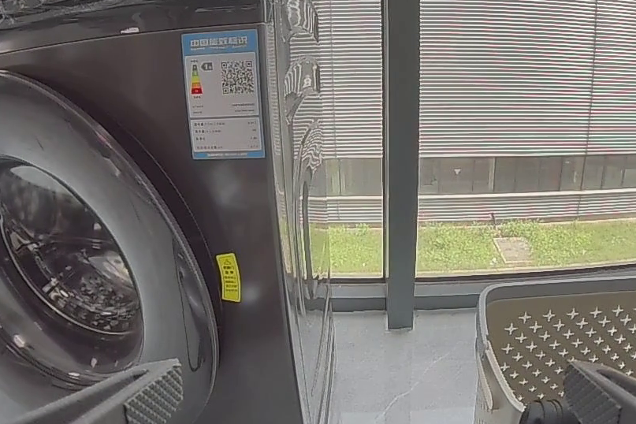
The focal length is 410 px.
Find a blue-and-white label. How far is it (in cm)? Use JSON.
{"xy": [221, 69], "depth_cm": 32.7}
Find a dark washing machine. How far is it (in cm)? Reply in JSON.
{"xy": [127, 23], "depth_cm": 31.2}
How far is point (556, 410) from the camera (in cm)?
33.5
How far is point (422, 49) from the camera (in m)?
0.967
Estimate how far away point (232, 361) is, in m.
0.412
